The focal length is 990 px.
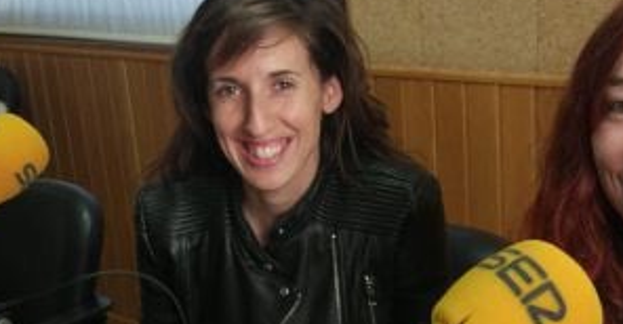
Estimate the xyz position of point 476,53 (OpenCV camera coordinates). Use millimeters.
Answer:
(418, -274, 2507)

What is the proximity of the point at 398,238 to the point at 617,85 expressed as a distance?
60 cm

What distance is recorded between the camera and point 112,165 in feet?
12.2

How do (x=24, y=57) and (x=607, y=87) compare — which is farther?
(x=24, y=57)

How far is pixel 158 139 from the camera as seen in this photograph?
11.5 feet

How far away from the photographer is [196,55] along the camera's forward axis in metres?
1.66

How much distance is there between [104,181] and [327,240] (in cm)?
230

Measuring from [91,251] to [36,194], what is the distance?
21 cm

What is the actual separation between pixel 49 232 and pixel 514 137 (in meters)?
1.14

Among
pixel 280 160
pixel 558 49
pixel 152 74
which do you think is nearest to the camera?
pixel 280 160

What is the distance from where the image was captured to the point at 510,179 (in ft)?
8.26

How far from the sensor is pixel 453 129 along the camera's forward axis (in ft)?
8.56

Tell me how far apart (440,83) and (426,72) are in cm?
5

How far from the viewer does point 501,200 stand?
2.55 metres

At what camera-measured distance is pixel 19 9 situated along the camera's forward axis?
3900 millimetres

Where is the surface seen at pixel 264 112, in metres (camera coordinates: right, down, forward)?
(-0.07, -0.08, 1.58)

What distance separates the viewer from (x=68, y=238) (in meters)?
2.03

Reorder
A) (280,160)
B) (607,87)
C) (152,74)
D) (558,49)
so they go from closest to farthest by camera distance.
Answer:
(607,87) < (280,160) < (558,49) < (152,74)

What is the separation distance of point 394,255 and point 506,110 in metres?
0.96

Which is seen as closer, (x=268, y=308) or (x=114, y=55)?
(x=268, y=308)

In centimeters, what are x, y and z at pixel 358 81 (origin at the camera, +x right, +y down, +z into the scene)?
(8, -14, 172)

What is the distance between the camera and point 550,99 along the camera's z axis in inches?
93.0

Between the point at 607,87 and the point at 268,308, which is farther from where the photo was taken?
the point at 268,308
